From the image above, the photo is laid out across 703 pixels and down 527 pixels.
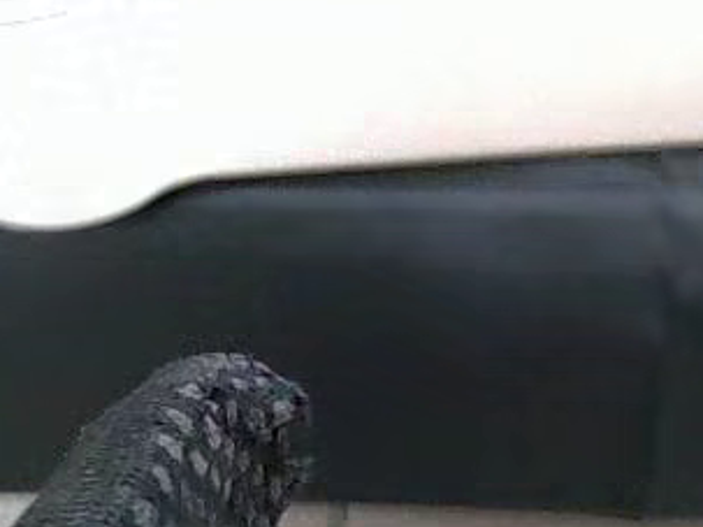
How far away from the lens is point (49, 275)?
0.26 m

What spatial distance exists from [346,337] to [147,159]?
68mm

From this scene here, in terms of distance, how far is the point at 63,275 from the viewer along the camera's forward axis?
0.857 feet

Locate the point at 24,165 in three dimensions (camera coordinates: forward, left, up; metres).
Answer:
(0.252, 0.082, 0.024)

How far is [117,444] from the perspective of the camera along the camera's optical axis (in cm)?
7.5

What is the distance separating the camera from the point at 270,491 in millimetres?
93

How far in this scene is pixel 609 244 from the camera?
0.748 feet

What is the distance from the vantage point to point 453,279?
23.9 centimetres

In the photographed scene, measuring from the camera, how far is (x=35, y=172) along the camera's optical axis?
0.25 m

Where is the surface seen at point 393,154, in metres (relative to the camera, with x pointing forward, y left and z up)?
(0.251, -0.011, 0.028)

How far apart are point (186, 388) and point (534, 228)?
0.16m

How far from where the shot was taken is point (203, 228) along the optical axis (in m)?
0.25

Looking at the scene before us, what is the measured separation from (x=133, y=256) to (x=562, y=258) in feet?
0.37

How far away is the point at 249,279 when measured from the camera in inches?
9.92

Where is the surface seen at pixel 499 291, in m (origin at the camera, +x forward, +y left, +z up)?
(0.237, -0.038, -0.007)

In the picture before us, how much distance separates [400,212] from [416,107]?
0.092 feet

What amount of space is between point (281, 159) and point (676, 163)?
104 mm

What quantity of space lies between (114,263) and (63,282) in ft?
0.05
